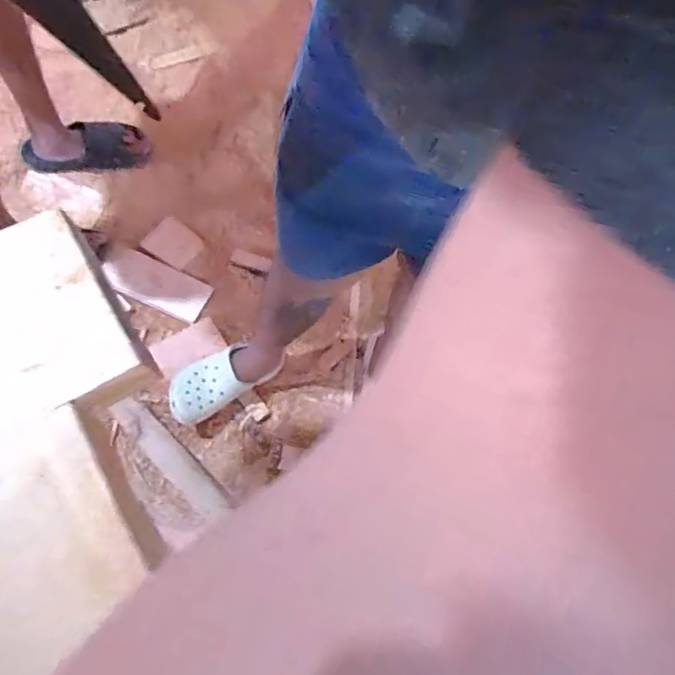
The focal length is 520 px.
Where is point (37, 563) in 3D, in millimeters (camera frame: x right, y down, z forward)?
(-157, 119, 275)

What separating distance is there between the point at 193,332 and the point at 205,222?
0.966 ft

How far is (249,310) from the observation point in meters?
1.19

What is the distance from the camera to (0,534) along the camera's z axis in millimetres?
278

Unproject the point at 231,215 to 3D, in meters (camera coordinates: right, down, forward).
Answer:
(-0.258, -0.297, 1.277)

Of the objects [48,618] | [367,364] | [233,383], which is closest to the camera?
[48,618]

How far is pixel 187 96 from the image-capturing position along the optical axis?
51.87 inches

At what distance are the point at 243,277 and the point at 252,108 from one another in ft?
1.47

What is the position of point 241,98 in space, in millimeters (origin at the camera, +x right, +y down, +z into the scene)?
(-241, -600, 1319)

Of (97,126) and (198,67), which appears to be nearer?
(97,126)

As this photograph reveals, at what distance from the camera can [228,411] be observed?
3.697ft

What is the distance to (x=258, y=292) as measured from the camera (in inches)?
47.63

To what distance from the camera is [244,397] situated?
3.743ft

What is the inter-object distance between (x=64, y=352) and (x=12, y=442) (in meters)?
0.06

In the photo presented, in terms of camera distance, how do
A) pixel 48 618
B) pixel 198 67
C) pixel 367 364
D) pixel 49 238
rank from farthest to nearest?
pixel 198 67 → pixel 367 364 → pixel 49 238 → pixel 48 618

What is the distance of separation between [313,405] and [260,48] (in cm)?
89.2

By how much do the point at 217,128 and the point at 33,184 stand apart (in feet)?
1.46

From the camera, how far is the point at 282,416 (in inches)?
45.11

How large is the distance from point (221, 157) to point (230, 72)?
0.721 ft

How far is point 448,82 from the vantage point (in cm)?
27.4

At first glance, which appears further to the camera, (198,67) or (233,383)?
(198,67)

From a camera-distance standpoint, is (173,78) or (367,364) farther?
(173,78)

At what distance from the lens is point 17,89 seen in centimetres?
102.4
